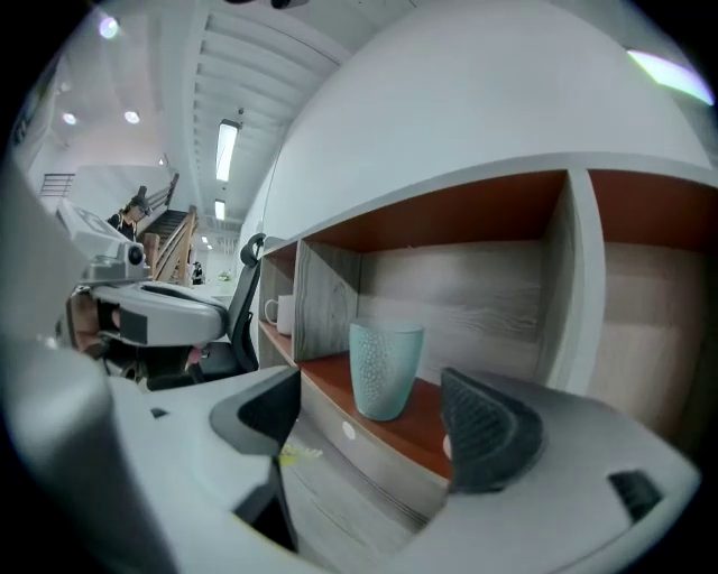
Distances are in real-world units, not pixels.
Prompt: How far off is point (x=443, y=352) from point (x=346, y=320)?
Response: 0.18m

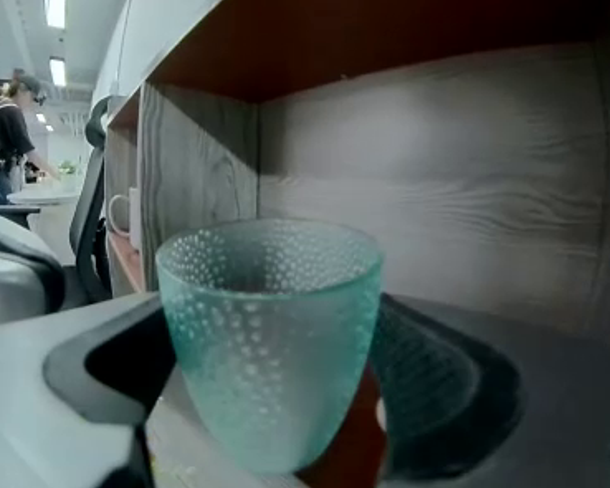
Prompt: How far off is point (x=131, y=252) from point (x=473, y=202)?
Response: 0.39m

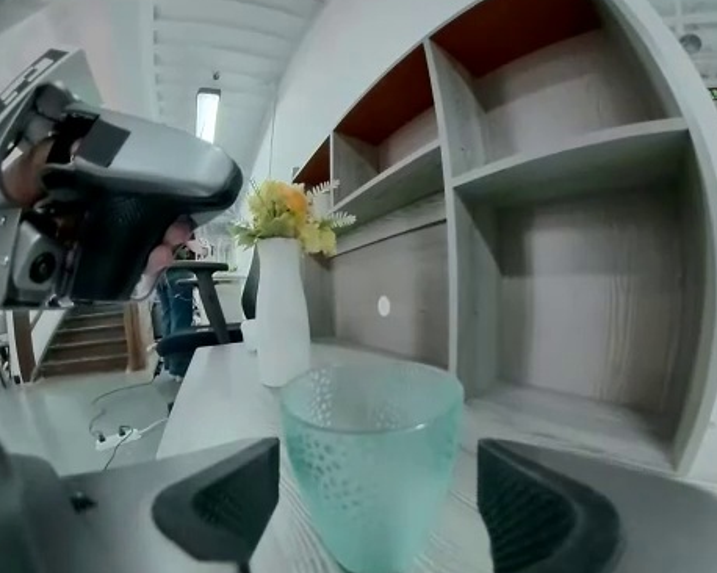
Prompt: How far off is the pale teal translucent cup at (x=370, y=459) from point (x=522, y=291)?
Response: 0.35m

